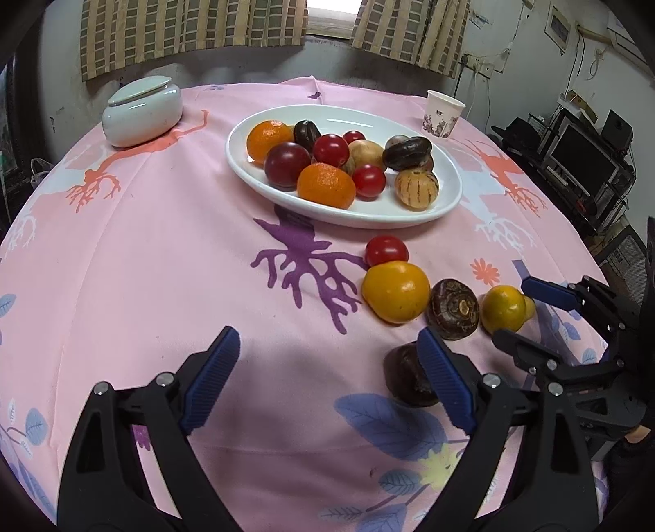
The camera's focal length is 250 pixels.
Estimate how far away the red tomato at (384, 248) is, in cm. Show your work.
True span ≈ 2.9 cm
Edges: (364, 252), (405, 246)
Span in the image = √((405 − 364)² + (252 − 246)²) = 41 px
Distance from the camera = focal length × true span / span in the image = 250 × 2.9 / 41 = 17.7 cm
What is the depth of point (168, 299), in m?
0.139
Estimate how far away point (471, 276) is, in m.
0.196
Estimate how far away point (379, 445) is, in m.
0.108
